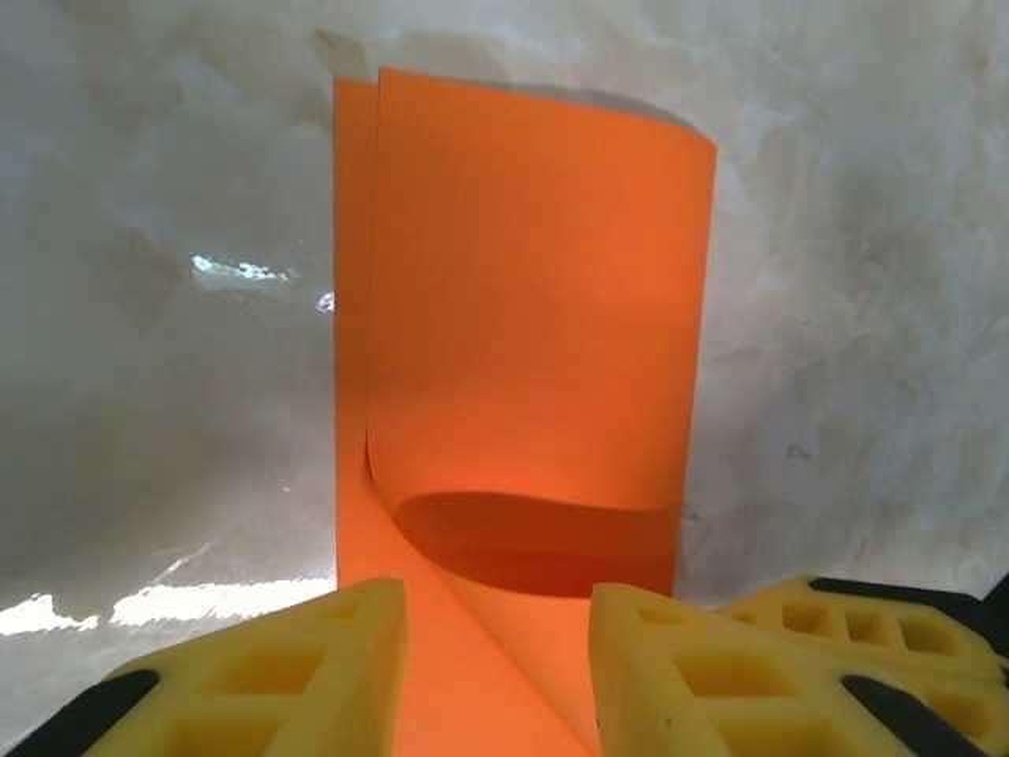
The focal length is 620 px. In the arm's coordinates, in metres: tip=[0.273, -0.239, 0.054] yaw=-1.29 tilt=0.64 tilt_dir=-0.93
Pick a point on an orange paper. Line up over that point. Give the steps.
Orange paper: pixel (524, 235)
Spot straight below the gripper: (381, 510)
Error right in the image ≈ 0.034 m
Error up in the image ≈ 0.055 m
Image right, in the arm's axes = (cos(yaw), sin(yaw)) = (cos(-1.29), sin(-1.29)) = (0.277, -0.961)
Image up, in the arm's axes = (-sin(yaw), cos(yaw)) = (0.961, 0.277)
Move = error right × image right + error up × image up = 0.034 × (0.277, -0.961) + 0.055 × (0.961, 0.277) = (0.062, -0.017) m
Goal = tip + move = (0.273, -0.239) + (0.062, -0.017) = (0.335, -0.256) m
Length of the move = √(0.062² + (-0.017)²) = 0.064 m
Lined up before moving (within 0.02 m)? 0.064 ≥ 0.02, so no
